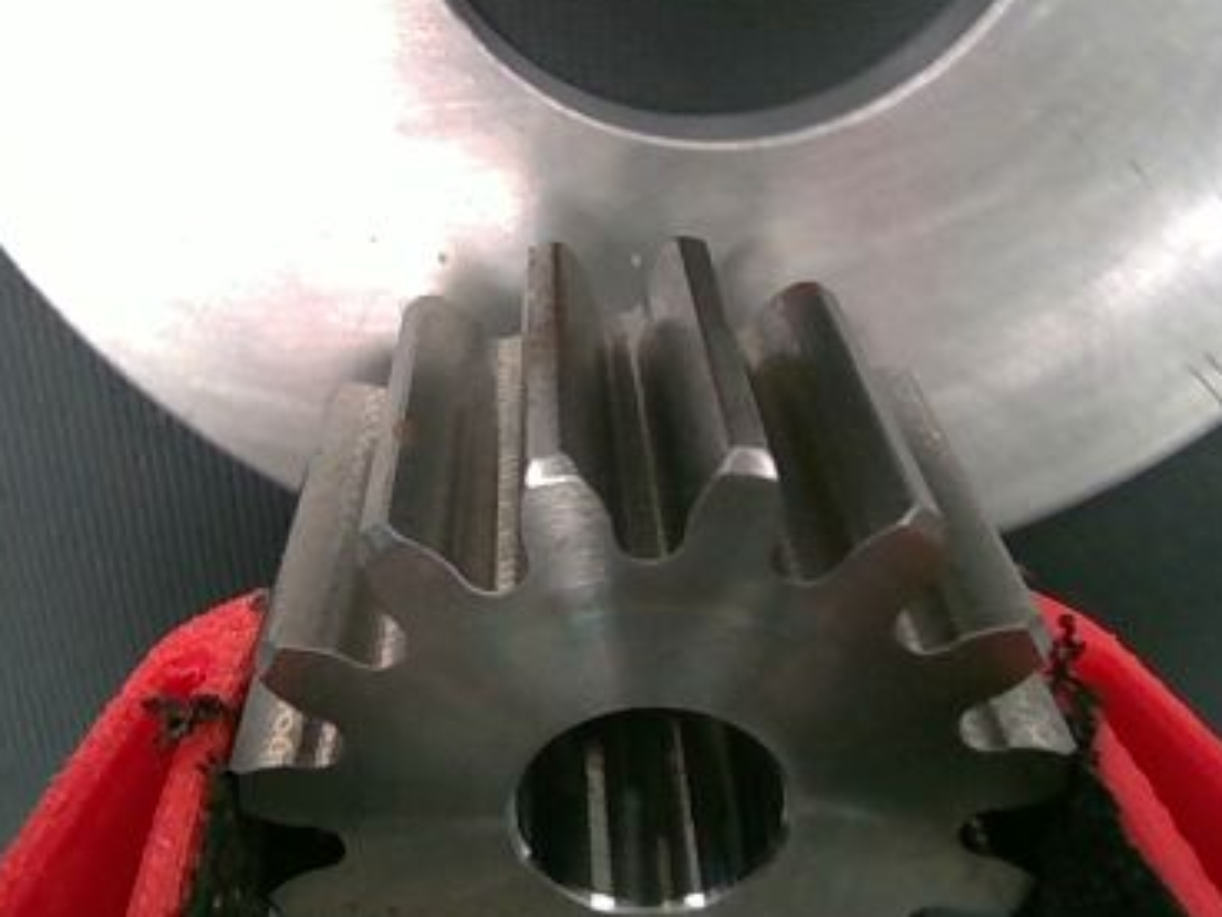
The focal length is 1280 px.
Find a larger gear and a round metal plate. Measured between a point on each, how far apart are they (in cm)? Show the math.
Larger gear: pixel (649, 686), depth: about 7.2 cm
Round metal plate: pixel (177, 48), depth: about 9.8 cm
Difference in the image plane: about 5.3 cm
Depth difference = 9.8 - 7.2 = 2.6 cm
Distance = sqrt(difference in the image plane^2 + depth difference^2) = sqrt(5.3^2 + 2.6^2) = 5.9 cm
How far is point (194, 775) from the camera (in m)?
0.072
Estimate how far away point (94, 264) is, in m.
0.106
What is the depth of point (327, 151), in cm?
10.2
